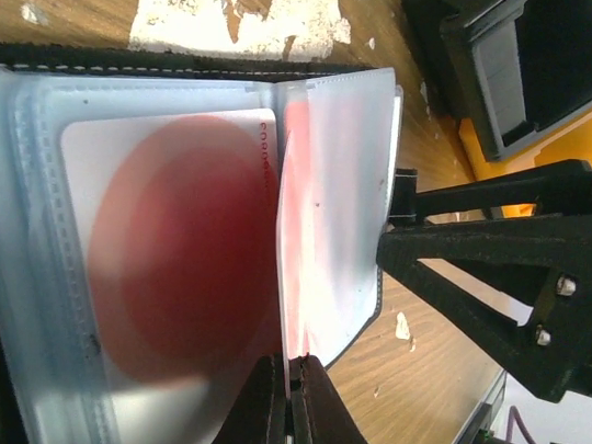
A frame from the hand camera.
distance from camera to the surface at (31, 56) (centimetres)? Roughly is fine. approx. 7 centimetres
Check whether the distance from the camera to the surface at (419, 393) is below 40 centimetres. yes
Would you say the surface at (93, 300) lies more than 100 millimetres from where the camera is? no
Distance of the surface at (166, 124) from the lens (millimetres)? approx. 71 millimetres
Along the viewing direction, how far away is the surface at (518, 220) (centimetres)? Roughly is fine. approx. 14 centimetres
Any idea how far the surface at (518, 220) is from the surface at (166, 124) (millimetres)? approx. 120 millimetres
